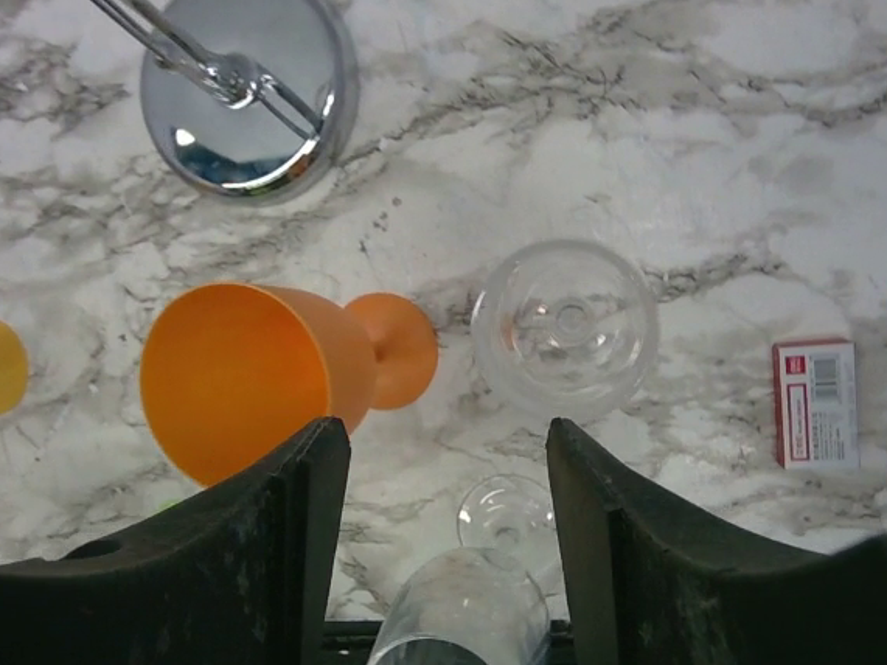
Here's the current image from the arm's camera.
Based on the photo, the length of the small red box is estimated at 71 millimeters.
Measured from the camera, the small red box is 329 millimeters away.
